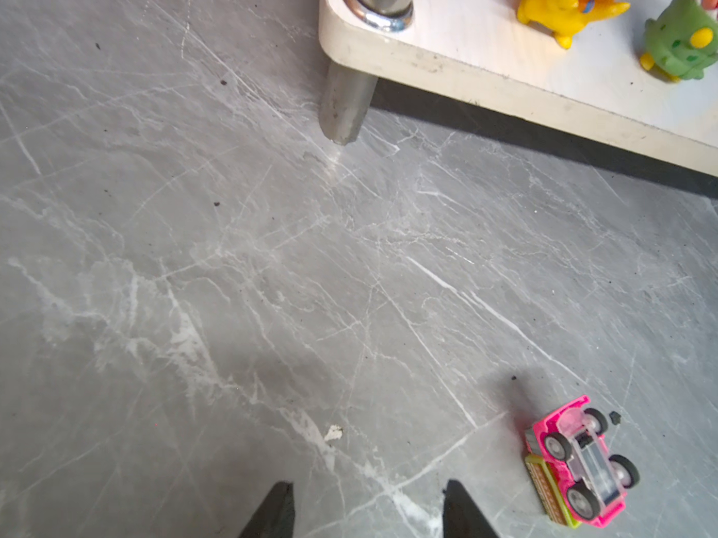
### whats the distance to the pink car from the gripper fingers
About 11.2 cm.

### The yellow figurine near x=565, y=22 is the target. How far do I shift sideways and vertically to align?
Right 9.2 cm, up 12.4 cm.

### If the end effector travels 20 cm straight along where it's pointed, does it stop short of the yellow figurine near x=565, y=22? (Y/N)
N.

